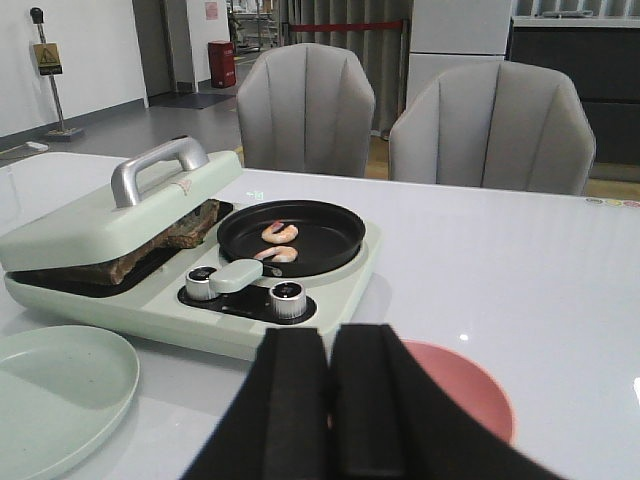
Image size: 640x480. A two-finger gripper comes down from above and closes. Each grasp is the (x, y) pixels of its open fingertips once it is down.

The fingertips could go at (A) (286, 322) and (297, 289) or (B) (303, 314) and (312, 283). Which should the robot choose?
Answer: A

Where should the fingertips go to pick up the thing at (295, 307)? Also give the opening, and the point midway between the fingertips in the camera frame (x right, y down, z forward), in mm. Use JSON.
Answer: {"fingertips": [[288, 328], [306, 286]], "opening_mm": 67, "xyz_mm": [-17, 68, 432]}

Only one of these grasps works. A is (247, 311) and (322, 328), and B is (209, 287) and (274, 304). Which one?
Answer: B

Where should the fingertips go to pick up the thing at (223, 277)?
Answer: [[208, 324], [266, 274]]

